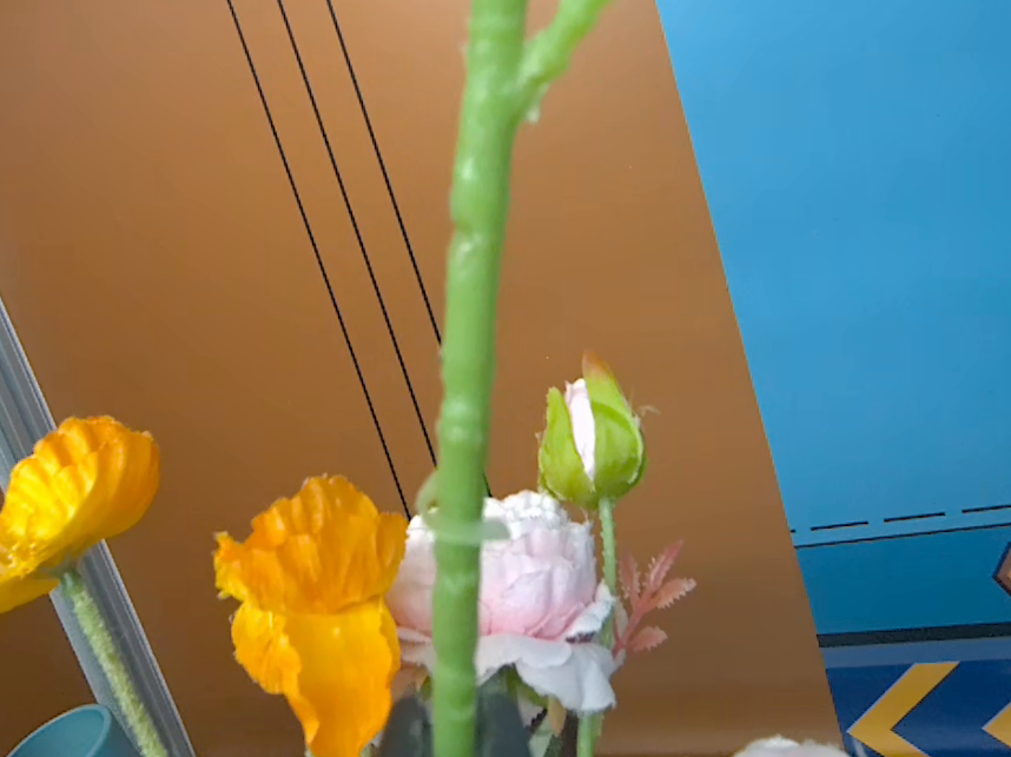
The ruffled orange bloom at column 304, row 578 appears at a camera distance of 14.1 centimeters.
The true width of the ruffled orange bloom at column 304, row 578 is 3.2 centimeters.
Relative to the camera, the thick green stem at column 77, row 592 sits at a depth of 17.0 centimeters.
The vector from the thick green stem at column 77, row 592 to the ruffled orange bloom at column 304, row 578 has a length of 6.3 centimeters.
